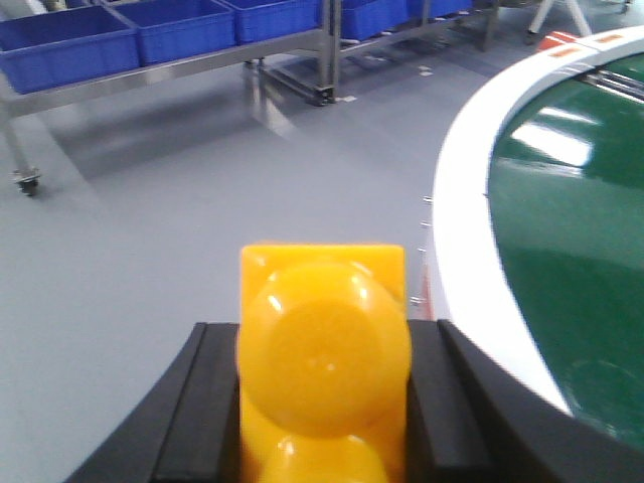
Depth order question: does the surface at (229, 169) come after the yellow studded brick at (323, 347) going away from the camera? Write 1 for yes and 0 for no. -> 1
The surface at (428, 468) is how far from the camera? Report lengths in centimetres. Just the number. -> 10.1
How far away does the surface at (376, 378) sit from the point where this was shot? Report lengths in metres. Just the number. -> 0.084
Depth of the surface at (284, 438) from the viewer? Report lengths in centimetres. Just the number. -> 8.9
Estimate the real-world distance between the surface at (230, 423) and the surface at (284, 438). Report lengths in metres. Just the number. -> 0.010
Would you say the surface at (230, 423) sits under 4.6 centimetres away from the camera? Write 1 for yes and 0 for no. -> 0
